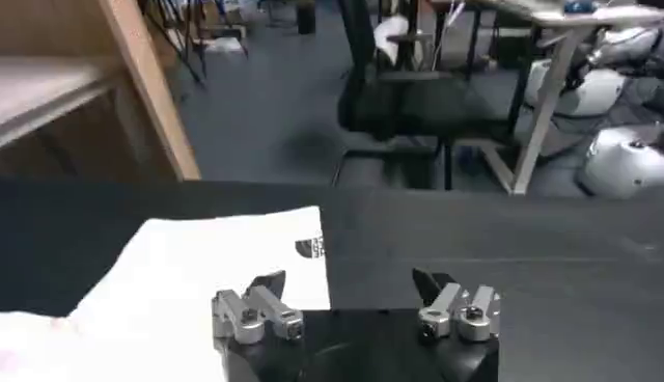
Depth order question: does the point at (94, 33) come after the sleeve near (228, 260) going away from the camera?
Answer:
yep
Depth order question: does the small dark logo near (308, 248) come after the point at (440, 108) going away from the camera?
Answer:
nope
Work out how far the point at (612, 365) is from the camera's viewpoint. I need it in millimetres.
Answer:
about 221 millimetres
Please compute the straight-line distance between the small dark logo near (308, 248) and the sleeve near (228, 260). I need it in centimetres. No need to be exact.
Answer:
about 8 centimetres
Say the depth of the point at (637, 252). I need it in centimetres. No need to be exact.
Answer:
about 30 centimetres
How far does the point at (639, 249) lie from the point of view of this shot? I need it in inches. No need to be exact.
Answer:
about 12 inches
